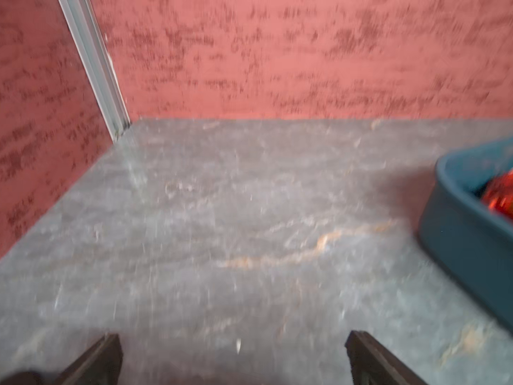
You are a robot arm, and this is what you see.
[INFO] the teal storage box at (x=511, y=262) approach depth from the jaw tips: 51 millimetres
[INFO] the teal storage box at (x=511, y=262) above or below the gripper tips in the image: above
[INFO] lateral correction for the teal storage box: right by 166 millimetres
